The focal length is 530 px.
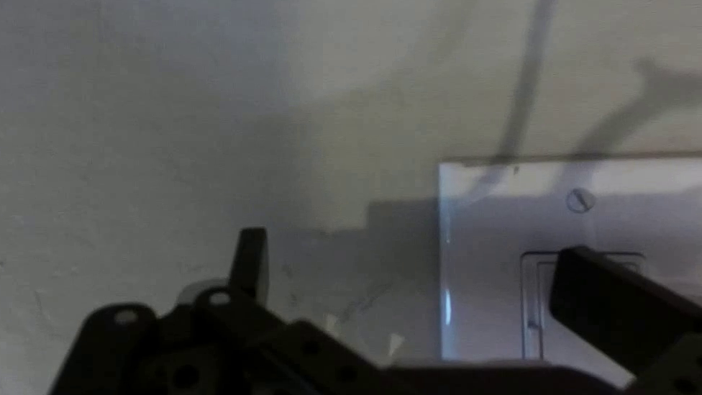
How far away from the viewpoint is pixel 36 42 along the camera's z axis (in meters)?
0.194

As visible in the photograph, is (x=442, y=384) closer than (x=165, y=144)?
Yes

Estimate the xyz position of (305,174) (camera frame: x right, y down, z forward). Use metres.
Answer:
(-0.015, -0.008, 0.174)

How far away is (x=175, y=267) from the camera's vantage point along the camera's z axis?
18.0 cm

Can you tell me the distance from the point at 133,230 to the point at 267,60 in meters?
0.076

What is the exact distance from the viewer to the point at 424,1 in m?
0.171

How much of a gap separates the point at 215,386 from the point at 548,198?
106 mm

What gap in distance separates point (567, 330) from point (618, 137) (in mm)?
58

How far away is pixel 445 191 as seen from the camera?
165mm

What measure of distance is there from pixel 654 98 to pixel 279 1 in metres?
0.119

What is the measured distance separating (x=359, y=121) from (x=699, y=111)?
96 mm

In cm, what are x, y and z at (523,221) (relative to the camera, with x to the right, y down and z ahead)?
(5.0, 0.7, 15.9)

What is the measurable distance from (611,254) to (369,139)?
0.254 ft

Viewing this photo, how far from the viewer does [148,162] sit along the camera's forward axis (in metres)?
0.183

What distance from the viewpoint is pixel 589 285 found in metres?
0.145

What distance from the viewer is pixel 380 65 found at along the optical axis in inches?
6.75

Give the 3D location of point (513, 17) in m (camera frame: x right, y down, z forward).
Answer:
(0.049, -0.055, 0.166)

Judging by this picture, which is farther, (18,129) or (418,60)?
(18,129)

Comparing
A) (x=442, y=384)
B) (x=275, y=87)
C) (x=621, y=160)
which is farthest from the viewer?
(x=275, y=87)

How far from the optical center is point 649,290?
12.4 centimetres

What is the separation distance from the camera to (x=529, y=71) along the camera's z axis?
0.539 ft

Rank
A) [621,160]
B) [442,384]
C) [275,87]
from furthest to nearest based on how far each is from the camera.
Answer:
1. [275,87]
2. [621,160]
3. [442,384]
